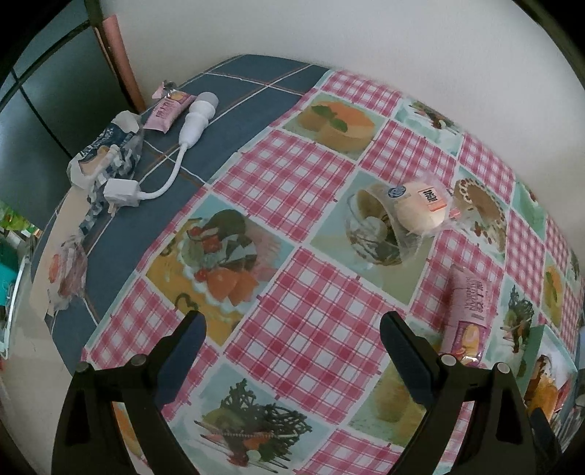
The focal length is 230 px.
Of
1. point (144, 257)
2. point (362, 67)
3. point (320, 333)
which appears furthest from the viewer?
point (362, 67)

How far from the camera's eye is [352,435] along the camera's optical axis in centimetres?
14.6

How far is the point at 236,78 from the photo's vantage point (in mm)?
343

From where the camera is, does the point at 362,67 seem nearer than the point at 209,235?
No

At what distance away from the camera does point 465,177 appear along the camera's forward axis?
242 mm

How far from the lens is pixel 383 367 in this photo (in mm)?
169

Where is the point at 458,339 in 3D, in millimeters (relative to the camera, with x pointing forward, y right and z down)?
(147, 147, 78)

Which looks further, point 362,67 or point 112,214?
point 362,67

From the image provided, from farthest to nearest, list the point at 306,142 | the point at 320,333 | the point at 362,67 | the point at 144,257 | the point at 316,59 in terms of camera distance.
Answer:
the point at 316,59, the point at 362,67, the point at 306,142, the point at 144,257, the point at 320,333

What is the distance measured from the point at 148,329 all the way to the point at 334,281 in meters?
0.19

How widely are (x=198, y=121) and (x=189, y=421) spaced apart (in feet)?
1.17

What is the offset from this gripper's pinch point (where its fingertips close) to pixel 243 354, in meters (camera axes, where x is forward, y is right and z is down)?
(0.045, -0.041, 0.054)

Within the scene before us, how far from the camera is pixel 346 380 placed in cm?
16.7

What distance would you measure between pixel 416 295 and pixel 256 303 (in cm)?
15.3

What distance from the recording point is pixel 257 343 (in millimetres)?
180

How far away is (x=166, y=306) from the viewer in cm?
19.0

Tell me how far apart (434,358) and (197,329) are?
10.4 cm

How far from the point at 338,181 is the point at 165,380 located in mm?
238

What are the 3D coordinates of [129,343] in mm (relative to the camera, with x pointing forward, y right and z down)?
(173, -167, 95)

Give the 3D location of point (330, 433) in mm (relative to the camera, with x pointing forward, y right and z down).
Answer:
(148, 34, 160)

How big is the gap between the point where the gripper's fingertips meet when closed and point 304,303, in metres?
0.06

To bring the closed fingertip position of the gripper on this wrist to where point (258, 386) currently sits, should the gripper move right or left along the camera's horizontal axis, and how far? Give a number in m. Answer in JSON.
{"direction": "left", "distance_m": 0.028}

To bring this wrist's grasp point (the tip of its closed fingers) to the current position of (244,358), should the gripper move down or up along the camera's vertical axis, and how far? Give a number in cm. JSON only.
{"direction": "down", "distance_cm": 5.7}

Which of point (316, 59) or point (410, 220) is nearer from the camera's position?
point (410, 220)

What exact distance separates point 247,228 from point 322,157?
0.412ft

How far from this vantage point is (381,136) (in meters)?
0.27

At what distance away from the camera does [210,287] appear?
0.20 m
